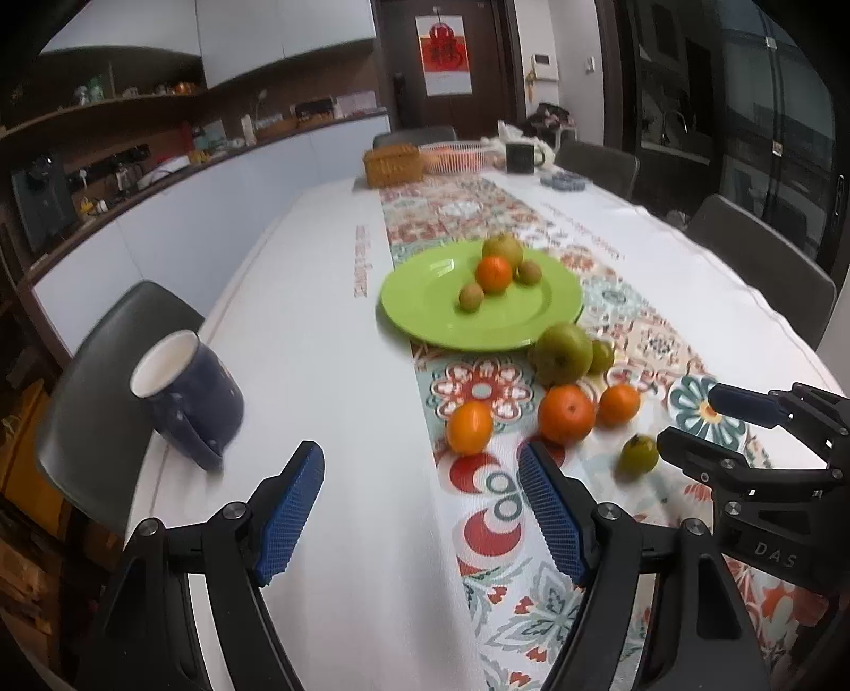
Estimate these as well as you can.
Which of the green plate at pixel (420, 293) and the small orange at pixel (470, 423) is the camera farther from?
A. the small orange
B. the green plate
B
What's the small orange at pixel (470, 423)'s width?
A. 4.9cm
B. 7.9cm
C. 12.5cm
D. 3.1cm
D
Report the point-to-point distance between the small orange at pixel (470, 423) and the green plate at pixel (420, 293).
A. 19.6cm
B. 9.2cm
A
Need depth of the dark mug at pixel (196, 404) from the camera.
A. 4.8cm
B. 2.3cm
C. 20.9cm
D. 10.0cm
C
